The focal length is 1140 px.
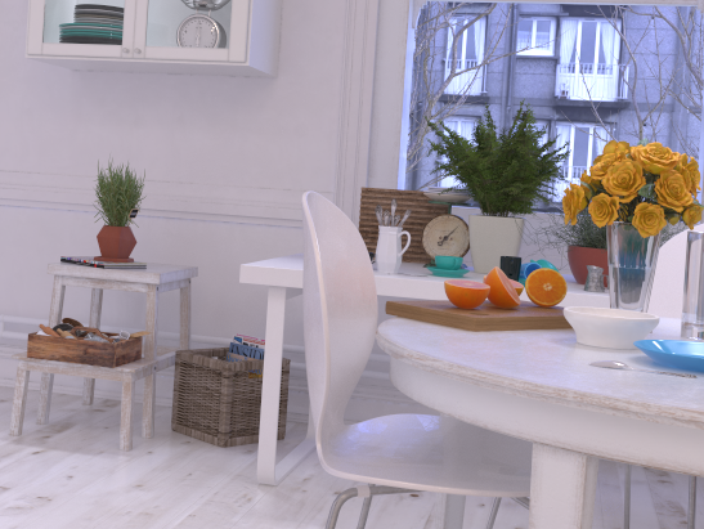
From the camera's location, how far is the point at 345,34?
160 inches

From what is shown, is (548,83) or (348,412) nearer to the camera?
(348,412)

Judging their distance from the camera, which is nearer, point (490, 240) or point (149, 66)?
point (490, 240)

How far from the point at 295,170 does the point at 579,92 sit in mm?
3544

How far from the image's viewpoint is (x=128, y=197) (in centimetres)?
374

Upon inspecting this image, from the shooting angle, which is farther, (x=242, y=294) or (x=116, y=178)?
(x=242, y=294)

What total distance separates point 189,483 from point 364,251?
139 centimetres

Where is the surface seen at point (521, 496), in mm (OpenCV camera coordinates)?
(233, 319, 1632)

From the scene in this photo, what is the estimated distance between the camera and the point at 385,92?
4.11 metres

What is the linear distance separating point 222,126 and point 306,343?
253 cm

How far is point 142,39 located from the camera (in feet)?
12.5

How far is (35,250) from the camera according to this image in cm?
435

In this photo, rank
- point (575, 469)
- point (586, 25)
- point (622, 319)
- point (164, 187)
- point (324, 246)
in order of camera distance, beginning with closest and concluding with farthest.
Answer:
point (575, 469) → point (622, 319) → point (324, 246) → point (164, 187) → point (586, 25)

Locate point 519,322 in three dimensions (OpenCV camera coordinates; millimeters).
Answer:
(282, 97, 1982)

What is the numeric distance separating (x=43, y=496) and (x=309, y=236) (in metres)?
1.58

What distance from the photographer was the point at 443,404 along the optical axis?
1.60 m

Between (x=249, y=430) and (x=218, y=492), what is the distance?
1.99 feet

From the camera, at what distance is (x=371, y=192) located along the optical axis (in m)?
3.79

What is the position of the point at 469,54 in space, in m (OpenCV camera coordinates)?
(0.75, -1.34, 7.32)

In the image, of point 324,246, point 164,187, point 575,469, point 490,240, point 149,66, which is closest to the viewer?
point 575,469

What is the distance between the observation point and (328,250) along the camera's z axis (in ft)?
6.38

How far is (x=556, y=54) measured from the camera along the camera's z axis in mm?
7220

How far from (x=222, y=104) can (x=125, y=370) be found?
1176mm
